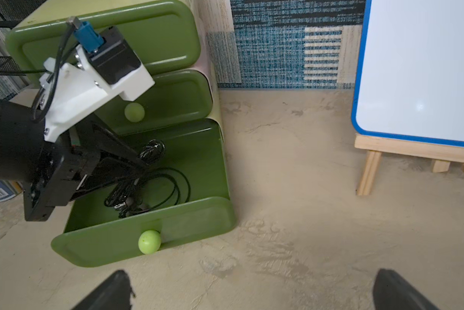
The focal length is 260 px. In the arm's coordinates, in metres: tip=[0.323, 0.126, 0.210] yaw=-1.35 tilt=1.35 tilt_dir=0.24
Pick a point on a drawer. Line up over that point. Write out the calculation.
Drawer: pixel (143, 225)
Spot straight below the gripper: below the image
Error right in the image ≈ -0.141 m
Error up in the image ≈ 0.125 m
Image right, in the arm's axes = (cos(yaw), sin(yaw)) = (cos(-1.35), sin(-1.35)) = (0.219, -0.976)
Image up, in the arm's axes = (-sin(yaw), cos(yaw)) = (0.976, 0.219)
Move = error right × image right + error up × image up = -0.141 × (0.219, -0.976) + 0.125 × (0.976, 0.219) = (0.091, 0.165) m
Target = tip + move = (0.323, 0.126) + (0.091, 0.165) = (0.414, 0.291) m
Distance to move = √(0.091² + 0.165²) = 0.188 m
Lined up before moving (within 0.02 m)? 0.188 ≥ 0.02, so no
